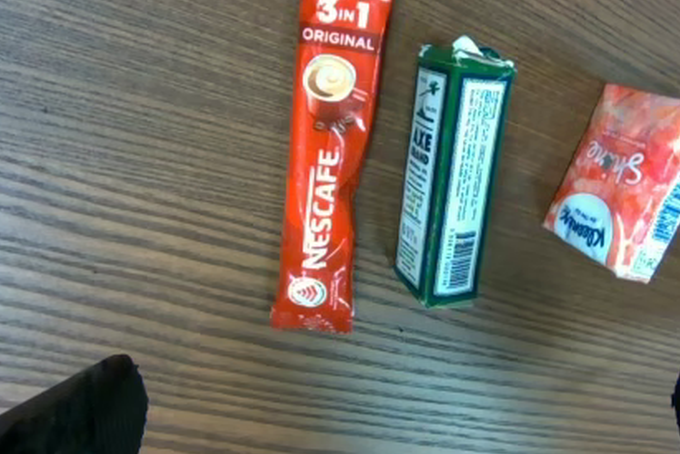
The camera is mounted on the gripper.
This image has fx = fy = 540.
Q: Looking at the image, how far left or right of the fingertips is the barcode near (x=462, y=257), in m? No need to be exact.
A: 0.02 right
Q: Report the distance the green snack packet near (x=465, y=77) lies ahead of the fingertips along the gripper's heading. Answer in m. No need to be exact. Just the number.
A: 0.11
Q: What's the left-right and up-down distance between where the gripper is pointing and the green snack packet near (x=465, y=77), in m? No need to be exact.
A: 0.02 right, then 0.03 up
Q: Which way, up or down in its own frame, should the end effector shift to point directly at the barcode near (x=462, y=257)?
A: down
